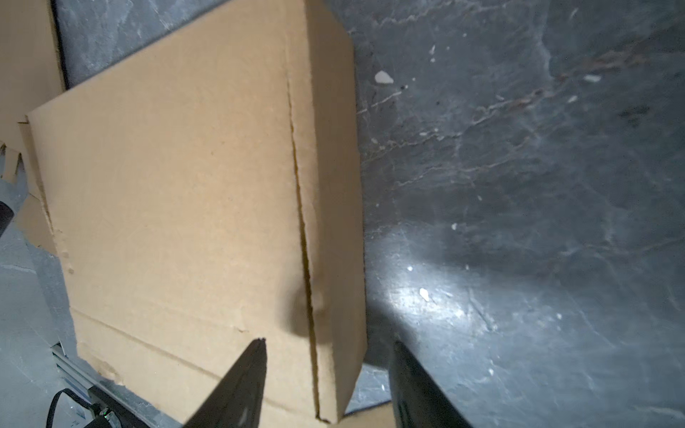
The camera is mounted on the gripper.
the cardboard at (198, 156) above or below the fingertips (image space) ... above
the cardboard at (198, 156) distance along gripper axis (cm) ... 4.9
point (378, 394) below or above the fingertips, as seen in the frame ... below
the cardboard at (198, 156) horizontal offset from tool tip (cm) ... 5.7 left
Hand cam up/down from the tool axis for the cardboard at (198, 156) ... up
